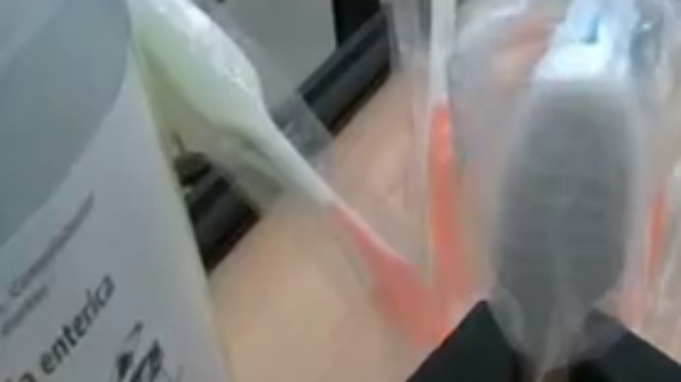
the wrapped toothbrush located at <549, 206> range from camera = 8 centimetres
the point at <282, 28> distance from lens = 199 centimetres
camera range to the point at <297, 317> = 29 centimetres
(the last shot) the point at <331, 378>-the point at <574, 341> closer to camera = the point at <574, 341>
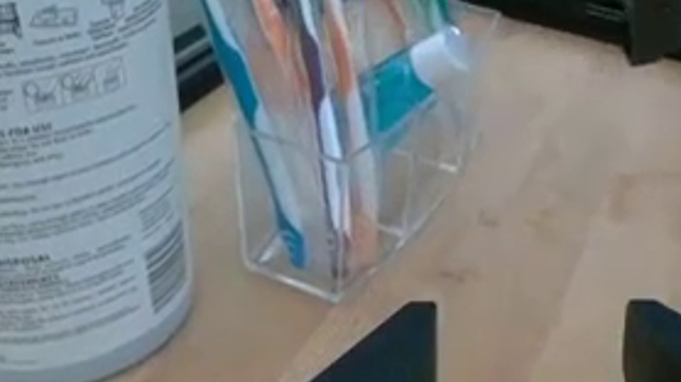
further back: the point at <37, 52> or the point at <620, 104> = the point at <620, 104>
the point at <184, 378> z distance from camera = 33 centimetres
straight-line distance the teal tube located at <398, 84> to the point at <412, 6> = 4 centimetres
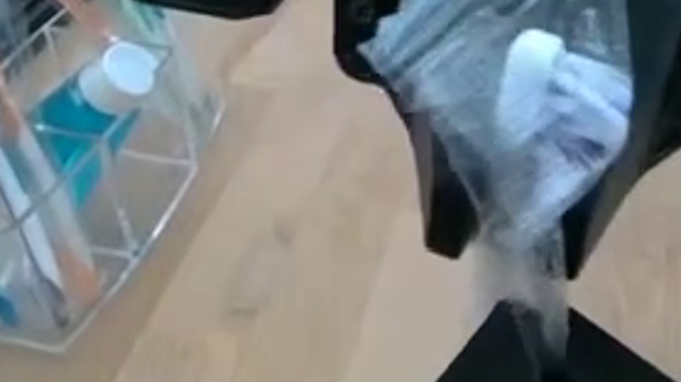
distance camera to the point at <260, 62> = 51 centimetres
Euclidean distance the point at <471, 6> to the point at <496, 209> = 3 centimetres
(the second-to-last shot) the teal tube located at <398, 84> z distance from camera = 36 centimetres
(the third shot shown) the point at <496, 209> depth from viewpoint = 8 centimetres
